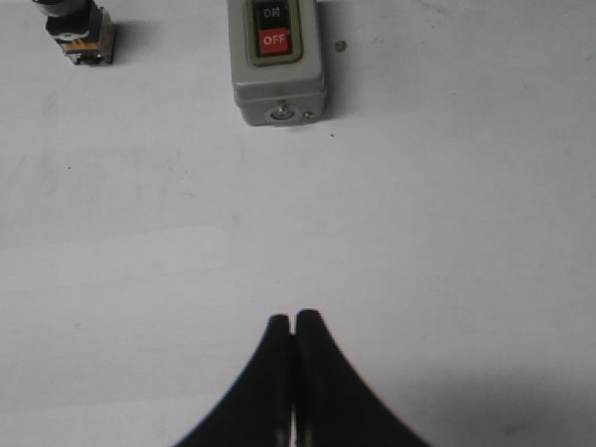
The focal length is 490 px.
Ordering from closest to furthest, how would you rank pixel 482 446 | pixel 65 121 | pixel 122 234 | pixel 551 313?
pixel 482 446, pixel 551 313, pixel 122 234, pixel 65 121

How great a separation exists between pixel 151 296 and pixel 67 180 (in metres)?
0.103

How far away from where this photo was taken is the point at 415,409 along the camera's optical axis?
0.282m

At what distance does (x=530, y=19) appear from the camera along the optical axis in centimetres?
36.6

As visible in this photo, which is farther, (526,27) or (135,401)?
(526,27)

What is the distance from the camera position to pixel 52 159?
0.344 m

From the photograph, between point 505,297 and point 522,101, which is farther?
point 522,101

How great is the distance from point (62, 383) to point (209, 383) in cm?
8.7

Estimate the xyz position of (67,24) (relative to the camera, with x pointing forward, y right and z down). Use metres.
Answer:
(0.326, -0.152, -0.131)

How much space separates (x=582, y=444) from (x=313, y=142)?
236 mm

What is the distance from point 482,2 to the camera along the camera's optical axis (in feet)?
1.223

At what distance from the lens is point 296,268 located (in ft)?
1.025

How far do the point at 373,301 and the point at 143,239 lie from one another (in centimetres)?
15.2

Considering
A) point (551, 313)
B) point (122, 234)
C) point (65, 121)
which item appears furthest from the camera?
point (65, 121)

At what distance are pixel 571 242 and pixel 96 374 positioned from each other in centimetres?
29.8

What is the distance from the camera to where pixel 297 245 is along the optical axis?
31.7cm

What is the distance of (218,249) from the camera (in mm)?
319

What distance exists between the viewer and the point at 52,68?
36.9 centimetres

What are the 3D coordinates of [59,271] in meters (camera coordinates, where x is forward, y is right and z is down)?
(0.317, -0.152, 0.030)

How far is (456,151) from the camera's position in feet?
1.092

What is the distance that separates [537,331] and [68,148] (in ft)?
1.064

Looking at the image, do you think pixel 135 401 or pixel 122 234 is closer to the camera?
pixel 135 401

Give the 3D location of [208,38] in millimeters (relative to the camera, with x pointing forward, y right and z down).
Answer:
(374, -67, -140)
